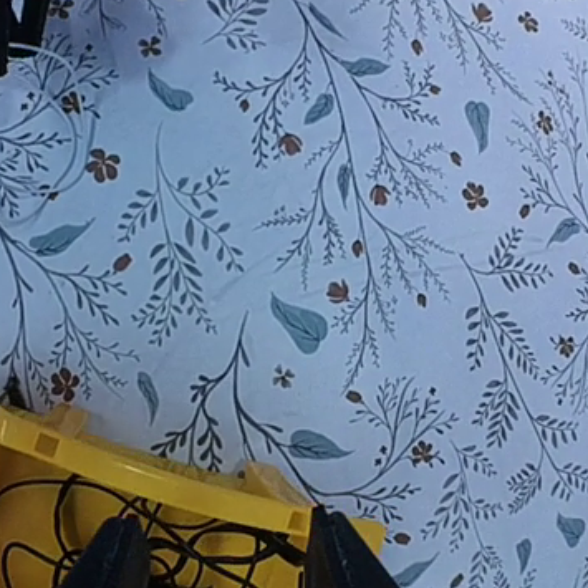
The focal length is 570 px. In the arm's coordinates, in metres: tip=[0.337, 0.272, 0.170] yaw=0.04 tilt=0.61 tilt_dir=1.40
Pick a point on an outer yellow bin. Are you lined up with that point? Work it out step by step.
Outer yellow bin: at (17, 489)
Where the gripper would land if it went straight down: (172, 418)
Gap right in the image ≈ -0.073 m
Gap up in the image ≈ -0.033 m
Image right, in the arm's axes = (cos(yaw), sin(yaw)) = (cos(0.04), sin(0.04)) = (0.999, 0.040)
Image up, in the arm's axes = (-sin(yaw), cos(yaw)) = (-0.040, 0.999)
Move = gap right · image right + gap up · image up = -0.073 · (0.999, 0.040) + (-0.033) · (-0.040, 0.999) = (-0.072, -0.036) m
Goal = tip + move = (0.337, 0.272) + (-0.072, -0.036) = (0.265, 0.236) m
Distance to move = √((-0.072)² + (-0.036)²) = 0.080 m
Lined up (within 0.02 m)? 0.080 ≥ 0.02, so no
